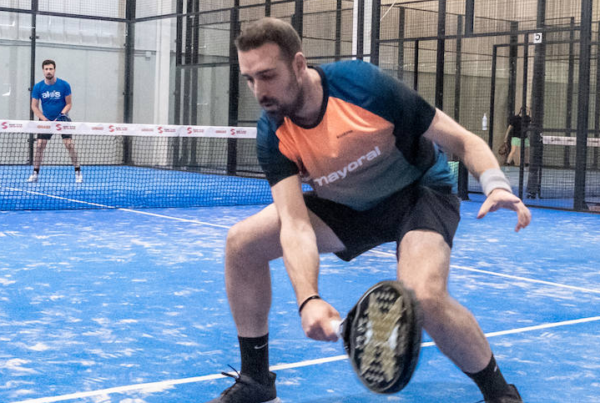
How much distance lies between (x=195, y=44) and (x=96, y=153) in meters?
3.42

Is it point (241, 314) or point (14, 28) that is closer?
point (241, 314)

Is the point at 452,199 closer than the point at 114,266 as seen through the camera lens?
Yes

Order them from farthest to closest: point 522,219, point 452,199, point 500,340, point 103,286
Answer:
point 103,286 → point 500,340 → point 452,199 → point 522,219

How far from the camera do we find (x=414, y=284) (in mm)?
2926

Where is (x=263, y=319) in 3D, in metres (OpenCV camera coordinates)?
(-0.13, 0.41, 3.45)

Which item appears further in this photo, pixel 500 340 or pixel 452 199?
pixel 500 340

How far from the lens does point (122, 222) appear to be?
30.8ft

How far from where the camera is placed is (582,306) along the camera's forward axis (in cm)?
556

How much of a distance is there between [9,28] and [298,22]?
19.6ft

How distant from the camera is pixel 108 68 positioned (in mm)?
20273

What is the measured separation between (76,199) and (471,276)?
6456 millimetres

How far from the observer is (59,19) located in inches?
763

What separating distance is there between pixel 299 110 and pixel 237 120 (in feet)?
48.2

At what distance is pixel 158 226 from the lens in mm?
9139

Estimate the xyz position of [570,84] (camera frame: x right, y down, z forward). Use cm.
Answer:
(422, -182, 1557)

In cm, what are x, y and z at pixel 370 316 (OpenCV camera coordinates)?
(18, 29, 247)

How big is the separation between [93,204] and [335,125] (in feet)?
27.7

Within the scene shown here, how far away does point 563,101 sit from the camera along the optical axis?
27212mm

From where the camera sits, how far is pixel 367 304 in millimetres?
2469

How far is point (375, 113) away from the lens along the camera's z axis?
10.2ft

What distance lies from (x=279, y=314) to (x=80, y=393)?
1747 millimetres

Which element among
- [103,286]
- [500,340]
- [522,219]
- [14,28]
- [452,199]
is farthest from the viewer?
[14,28]
